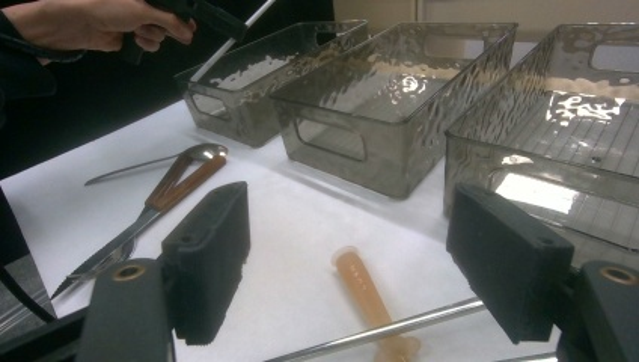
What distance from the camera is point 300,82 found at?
0.356 m

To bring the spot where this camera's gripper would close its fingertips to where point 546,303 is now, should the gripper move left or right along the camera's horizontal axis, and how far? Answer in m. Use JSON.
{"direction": "right", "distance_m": 0.039}

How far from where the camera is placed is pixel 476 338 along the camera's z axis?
0.612 ft

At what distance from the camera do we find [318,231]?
0.903ft

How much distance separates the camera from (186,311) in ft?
0.224

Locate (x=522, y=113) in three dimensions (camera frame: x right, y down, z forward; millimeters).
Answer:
(212, -71, 341)

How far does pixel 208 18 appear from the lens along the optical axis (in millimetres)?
382

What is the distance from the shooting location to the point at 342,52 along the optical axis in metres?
0.464

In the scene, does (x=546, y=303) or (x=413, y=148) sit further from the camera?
(x=413, y=148)

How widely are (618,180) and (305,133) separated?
0.802ft

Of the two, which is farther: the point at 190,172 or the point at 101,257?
the point at 190,172

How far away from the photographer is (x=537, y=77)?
1.116 feet

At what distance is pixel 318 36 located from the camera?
0.573m

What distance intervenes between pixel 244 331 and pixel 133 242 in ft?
0.516

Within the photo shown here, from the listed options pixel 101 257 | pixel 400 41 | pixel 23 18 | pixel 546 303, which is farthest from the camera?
pixel 400 41

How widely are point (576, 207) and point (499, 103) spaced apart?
102 millimetres

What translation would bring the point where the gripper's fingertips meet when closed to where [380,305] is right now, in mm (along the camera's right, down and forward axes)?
(29, 69, 88)

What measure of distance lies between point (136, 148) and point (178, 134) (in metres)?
0.060

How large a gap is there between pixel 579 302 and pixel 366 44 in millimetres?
412

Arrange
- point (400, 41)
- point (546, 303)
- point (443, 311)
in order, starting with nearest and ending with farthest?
point (546, 303)
point (443, 311)
point (400, 41)

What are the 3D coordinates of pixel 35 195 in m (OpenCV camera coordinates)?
(-0.355, 0.017, 0.407)

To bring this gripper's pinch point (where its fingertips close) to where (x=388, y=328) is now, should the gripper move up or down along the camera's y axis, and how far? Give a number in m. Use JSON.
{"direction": "down", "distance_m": 0.077}

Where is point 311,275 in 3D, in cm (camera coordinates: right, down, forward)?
(-0.6, 6.9, 24.1)

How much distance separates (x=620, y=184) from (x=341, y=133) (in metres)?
0.199

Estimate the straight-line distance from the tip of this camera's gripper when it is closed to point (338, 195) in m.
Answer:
0.196

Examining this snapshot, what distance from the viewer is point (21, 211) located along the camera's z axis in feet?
1.257

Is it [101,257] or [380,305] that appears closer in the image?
[380,305]
